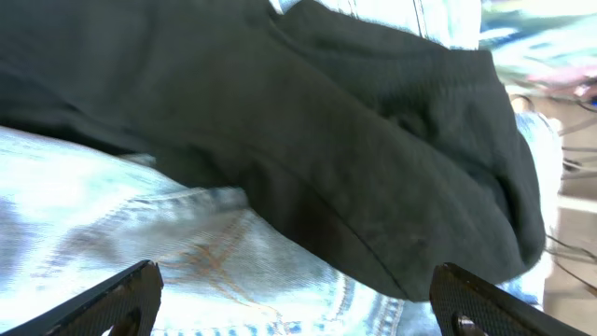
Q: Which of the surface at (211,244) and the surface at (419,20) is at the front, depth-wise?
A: The surface at (211,244)
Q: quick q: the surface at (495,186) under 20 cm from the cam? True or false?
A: True
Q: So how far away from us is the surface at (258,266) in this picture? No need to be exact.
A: Approx. 15 cm
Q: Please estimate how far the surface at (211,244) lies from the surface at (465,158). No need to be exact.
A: Approx. 13 cm
